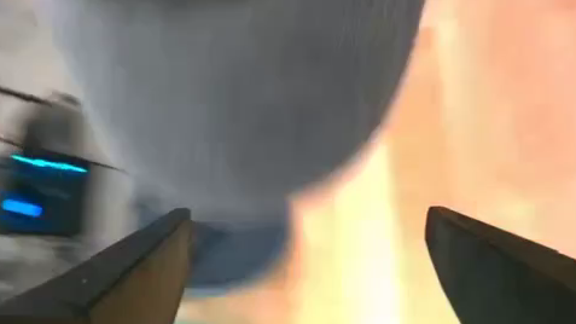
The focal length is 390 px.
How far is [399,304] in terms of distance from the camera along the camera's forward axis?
0.981ft

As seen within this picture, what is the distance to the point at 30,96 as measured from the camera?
106.99 inches

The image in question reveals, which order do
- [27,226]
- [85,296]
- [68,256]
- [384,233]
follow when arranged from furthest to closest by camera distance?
[68,256] → [27,226] → [384,233] → [85,296]

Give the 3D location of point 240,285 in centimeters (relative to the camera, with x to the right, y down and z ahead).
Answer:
(-4.1, 10.6, 33.7)

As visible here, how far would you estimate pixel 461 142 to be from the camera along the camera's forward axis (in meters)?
0.292

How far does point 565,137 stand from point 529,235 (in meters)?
0.066

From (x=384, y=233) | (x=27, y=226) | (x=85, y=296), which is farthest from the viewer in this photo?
(x=27, y=226)

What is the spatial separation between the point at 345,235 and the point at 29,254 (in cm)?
265.7

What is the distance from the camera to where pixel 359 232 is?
329mm

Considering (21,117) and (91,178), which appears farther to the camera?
(21,117)

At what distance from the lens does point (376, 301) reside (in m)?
0.310

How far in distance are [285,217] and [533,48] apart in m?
0.235

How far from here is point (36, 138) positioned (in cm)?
251.4

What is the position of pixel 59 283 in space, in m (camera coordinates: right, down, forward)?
(-0.039, 0.021, 0.065)

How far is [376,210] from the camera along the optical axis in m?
0.323

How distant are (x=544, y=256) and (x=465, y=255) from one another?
0.017 meters

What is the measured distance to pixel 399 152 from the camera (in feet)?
1.050

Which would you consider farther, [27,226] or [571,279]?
[27,226]

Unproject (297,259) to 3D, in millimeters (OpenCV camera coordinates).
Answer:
(8, 89, 361)

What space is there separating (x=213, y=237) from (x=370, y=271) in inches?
6.72

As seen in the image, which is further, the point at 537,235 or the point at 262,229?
the point at 262,229

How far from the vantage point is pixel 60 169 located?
2.238m

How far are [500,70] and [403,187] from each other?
10.9cm
